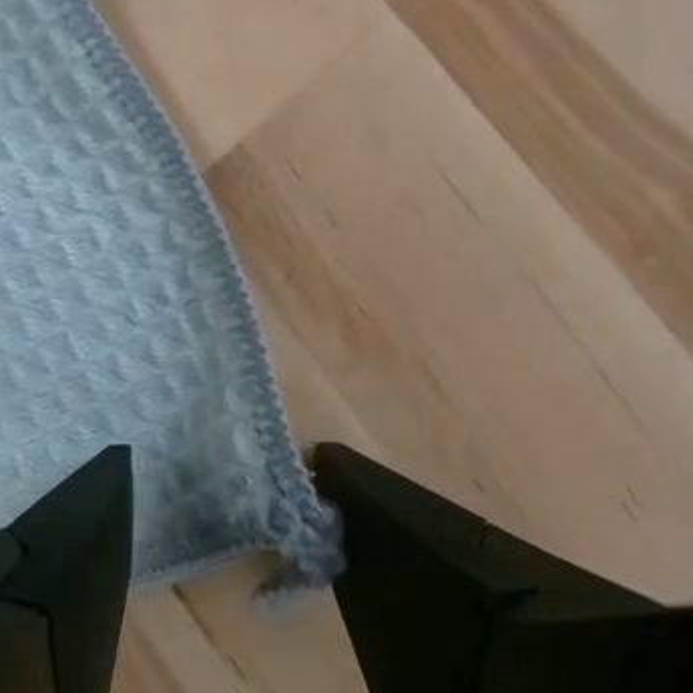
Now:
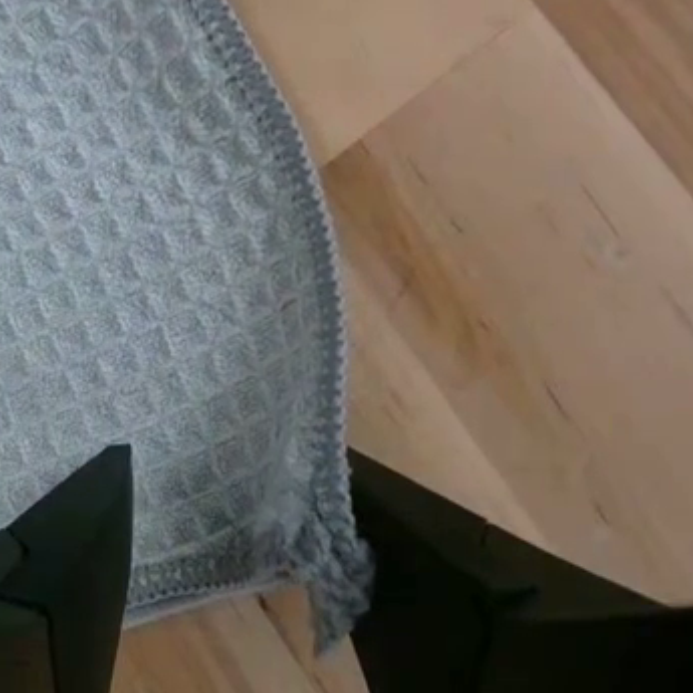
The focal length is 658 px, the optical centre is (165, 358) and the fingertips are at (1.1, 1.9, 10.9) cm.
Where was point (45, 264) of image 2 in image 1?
out of view
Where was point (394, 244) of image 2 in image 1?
[277, 239]
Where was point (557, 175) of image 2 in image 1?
[422, 167]
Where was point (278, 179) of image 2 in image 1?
[165, 186]
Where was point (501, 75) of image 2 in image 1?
[365, 75]
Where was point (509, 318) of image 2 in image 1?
[388, 306]
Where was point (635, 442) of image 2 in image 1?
[508, 419]
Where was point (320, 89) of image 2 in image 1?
[199, 92]
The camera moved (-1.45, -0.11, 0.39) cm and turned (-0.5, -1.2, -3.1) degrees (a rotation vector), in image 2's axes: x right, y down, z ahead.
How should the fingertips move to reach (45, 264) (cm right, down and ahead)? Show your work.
In image 1: out of view, so can't triangulate
Depth: about 11.8 cm
Right of the camera = (x - centre x) * depth / focal length = (45 - 165) * 11.8 / 658 = -2.2 cm
Down from the camera = (y - centre y) * depth / focal length = (264 - 358) * 11.8 / 658 = -1.7 cm
Offset = (right, down, depth) - fingertips = (-2.2, -1.7, 11.8) - (1.1, 1.9, 10.9) = (-3.3, -3.6, 0.9) cm
Would the fingertips close on that exact spot? no
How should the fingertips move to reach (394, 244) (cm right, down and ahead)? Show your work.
In image 1: (277, 239)
Lens distortion: small
Without the rotation = (277, 239) rotated by (0.5, 1.2, 3.1) degrees = (298, 239)
Disparity in x = 298 - 394 = -96 px
Pixels from centre = 298 - 165 = 133 px
Depth = (focal length * move right - pixels from centre * move ahead) / disparity = (658 * (-1.45) - 133 * 0.39) / (-96) = (-954.1 - 51.87) / (-96) = -1005.97 / (-96) = 10.5 cm
Right of the camera = (x - centre x) * depth / focal length = (394 - 165) * 10.5 / 658 = 3.7 cm
Down from the camera = (y - centre y) * depth / focal length = (244 - 358) * 10.5 / 658 = -1.8 cm
Offset = (right, down, depth) - fingertips = (3.7, -1.8, 10.5) - (1.1, 1.9, 10.9) = (2.6, -3.7, -0.4) cm
Would the fingertips close on that exact spot? no
